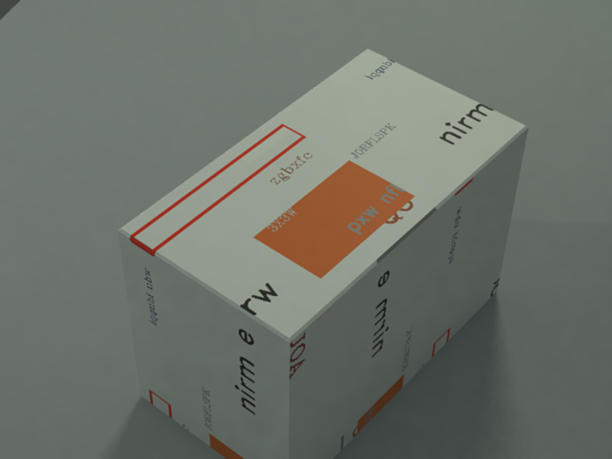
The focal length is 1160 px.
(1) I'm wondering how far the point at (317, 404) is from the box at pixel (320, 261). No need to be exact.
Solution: 5 cm
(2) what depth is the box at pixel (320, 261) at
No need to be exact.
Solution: 34 cm
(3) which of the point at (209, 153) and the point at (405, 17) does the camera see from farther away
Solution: the point at (405, 17)
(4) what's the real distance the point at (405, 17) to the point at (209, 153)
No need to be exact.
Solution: 14 cm
